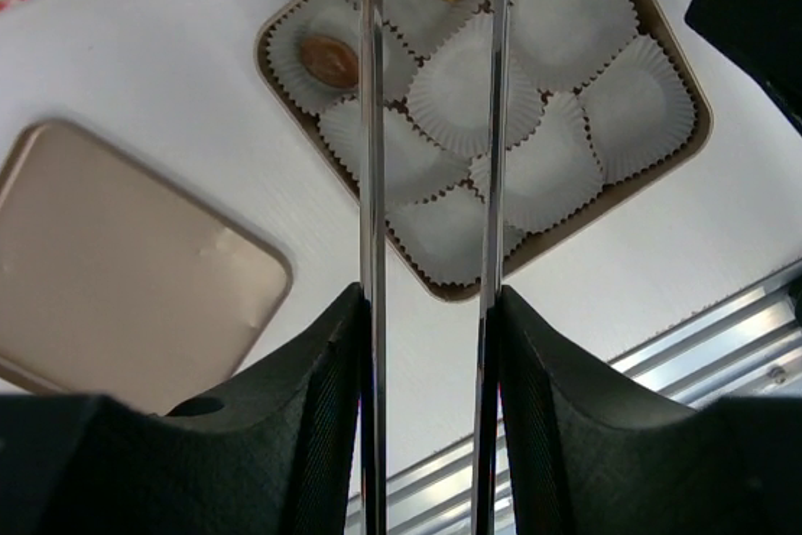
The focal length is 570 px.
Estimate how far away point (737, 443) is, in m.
0.034
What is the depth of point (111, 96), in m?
0.336
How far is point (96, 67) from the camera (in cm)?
33.0
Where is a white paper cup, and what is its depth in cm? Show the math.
Position in the image: (637, 104)
Opposite edges: (611, 62), (659, 159)
Span in the image = sqrt((659 - 611)**2 + (159 - 62)**2) = 108 px
Actual span ~ 6.2 cm
Depth = focal length * actual span / span in the image = 570 * 6.2 / 108 = 32.7 cm
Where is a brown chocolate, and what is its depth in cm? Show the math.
Position in the image: (327, 57)
Opposite edges: (302, 62), (357, 62)
Span in the image = 357 - 302 = 55 px
Actual span ~ 3.0 cm
Depth = focal length * actual span / span in the image = 570 * 3.0 / 55 = 31.1 cm
